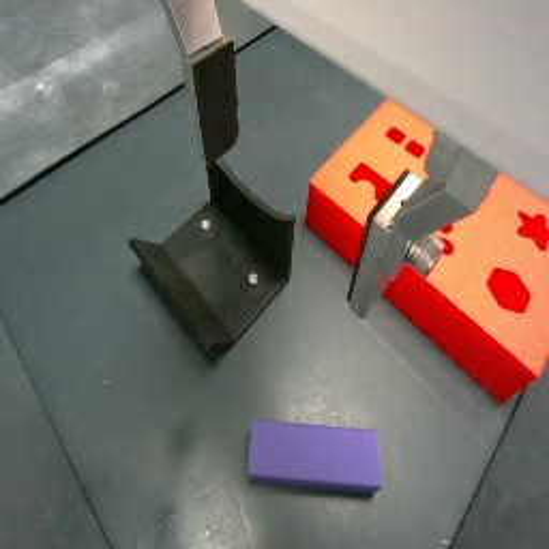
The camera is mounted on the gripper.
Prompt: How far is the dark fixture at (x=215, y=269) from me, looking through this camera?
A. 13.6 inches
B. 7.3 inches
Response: A.

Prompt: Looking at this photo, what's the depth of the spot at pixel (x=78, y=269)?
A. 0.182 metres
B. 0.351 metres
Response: B.

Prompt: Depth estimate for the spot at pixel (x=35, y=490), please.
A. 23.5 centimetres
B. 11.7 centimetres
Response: A.

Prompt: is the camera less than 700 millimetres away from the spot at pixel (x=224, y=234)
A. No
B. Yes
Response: B.

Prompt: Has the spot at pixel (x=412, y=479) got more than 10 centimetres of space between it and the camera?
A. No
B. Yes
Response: B.

